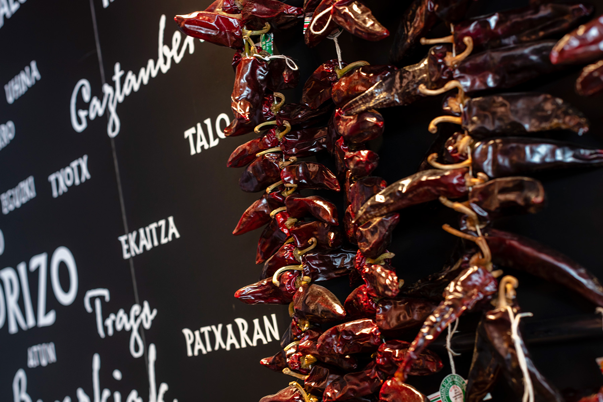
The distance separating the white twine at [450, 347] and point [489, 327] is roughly 8.9 cm.
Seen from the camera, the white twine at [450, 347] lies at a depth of 61.6 cm.
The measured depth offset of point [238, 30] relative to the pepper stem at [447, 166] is 18.3 cm.
